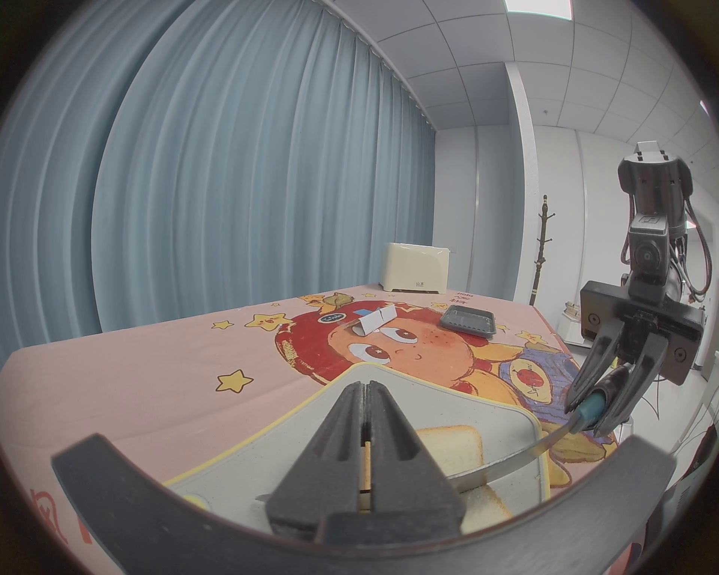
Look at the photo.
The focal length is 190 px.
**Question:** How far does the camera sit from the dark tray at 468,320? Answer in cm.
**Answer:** about 36.5 cm

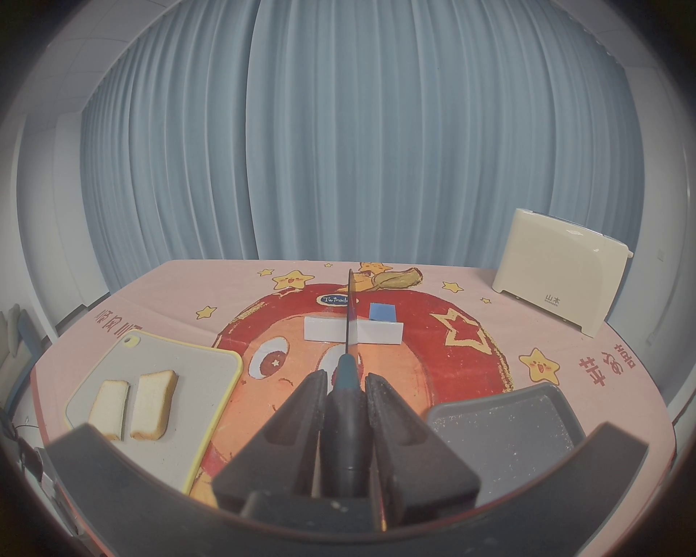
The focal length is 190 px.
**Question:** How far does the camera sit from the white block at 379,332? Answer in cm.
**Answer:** about 21.1 cm

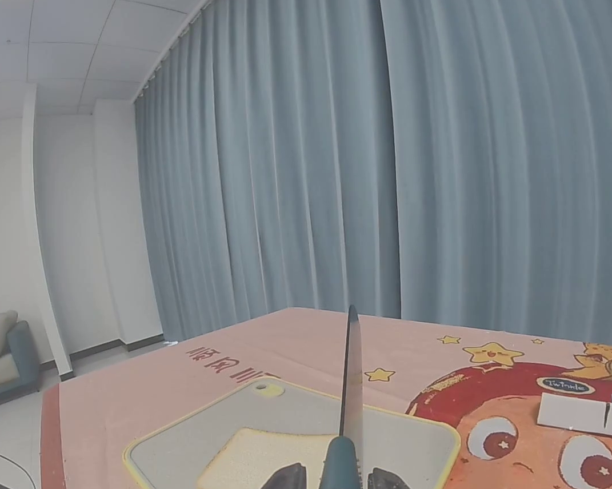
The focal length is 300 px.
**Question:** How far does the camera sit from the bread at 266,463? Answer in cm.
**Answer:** about 17.9 cm

